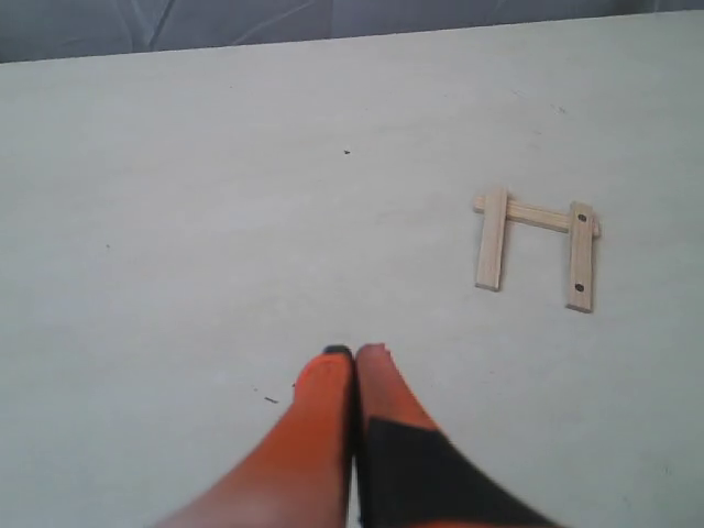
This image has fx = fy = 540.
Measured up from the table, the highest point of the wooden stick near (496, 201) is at 2.0 cm.
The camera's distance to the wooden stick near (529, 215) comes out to 47.8 cm.
